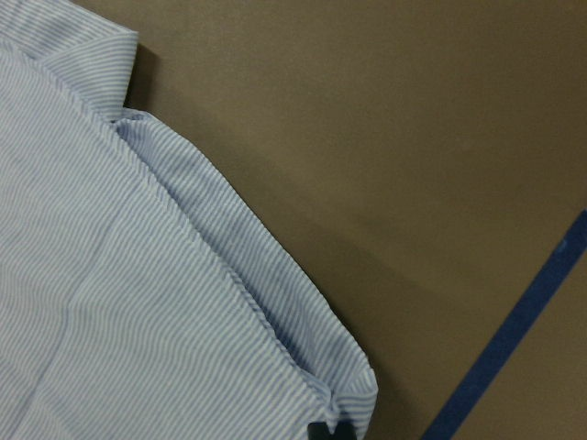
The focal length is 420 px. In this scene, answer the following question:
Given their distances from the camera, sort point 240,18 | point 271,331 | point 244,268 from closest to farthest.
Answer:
point 271,331, point 244,268, point 240,18

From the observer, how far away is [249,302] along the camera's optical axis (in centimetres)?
17.0

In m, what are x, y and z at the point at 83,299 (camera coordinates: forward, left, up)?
(0.196, 0.097, -0.037)

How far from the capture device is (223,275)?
0.572 ft

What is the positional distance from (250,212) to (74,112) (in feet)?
0.33

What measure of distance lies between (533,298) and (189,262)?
0.481 feet

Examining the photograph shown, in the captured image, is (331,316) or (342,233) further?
(342,233)

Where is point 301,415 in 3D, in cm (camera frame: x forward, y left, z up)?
(15.2, -0.2, -7.1)

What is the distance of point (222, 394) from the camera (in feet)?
0.54

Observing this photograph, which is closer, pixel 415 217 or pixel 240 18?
pixel 415 217

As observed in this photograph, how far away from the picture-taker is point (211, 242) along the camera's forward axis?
191 mm

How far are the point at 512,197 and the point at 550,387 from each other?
0.08m

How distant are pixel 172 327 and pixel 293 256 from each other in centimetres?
6.2

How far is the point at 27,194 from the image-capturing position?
0.21 metres

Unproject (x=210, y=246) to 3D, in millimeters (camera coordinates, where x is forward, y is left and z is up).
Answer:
(190, 38, -12)

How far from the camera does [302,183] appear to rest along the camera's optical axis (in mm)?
204

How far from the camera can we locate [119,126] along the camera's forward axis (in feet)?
0.68

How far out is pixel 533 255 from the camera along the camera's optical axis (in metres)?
0.18

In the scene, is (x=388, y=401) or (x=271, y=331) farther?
(x=388, y=401)

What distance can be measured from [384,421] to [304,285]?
0.07 metres

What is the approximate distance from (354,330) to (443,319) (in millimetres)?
39

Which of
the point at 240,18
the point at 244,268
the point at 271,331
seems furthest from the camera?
the point at 240,18

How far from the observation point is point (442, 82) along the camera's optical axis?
194 mm
